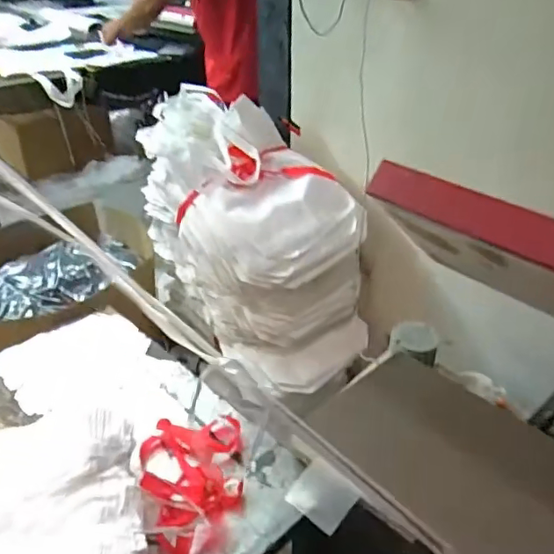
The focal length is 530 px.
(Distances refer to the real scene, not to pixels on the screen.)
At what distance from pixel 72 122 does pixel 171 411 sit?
1660mm

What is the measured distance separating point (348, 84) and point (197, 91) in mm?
446

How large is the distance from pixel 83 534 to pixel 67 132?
1.923 metres

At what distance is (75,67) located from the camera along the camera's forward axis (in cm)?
219.0

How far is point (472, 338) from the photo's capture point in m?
1.268

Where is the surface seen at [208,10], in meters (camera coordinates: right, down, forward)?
(-0.260, -1.017, 2.027)

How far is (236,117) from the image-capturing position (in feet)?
4.370

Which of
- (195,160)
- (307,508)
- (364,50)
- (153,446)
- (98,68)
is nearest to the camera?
(307,508)

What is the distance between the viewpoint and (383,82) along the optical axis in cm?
115.6

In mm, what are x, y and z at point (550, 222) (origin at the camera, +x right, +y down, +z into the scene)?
(289, -57, 564)

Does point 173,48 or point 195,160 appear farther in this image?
point 173,48

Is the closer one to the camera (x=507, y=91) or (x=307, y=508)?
(x=307, y=508)

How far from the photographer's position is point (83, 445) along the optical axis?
0.803m

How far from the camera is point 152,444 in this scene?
991 mm

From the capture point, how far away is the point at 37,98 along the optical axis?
2594 millimetres

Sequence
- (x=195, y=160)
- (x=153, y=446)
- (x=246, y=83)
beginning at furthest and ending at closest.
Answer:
1. (x=246, y=83)
2. (x=195, y=160)
3. (x=153, y=446)

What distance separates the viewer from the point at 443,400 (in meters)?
0.967

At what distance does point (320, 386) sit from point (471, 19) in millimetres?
863

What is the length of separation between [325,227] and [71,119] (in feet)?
4.925

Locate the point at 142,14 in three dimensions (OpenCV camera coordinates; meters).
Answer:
(-0.533, -1.037, 2.102)

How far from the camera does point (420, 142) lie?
3.806 ft

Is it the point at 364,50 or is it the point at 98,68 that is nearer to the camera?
the point at 364,50

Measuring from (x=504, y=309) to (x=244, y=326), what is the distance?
0.609 m
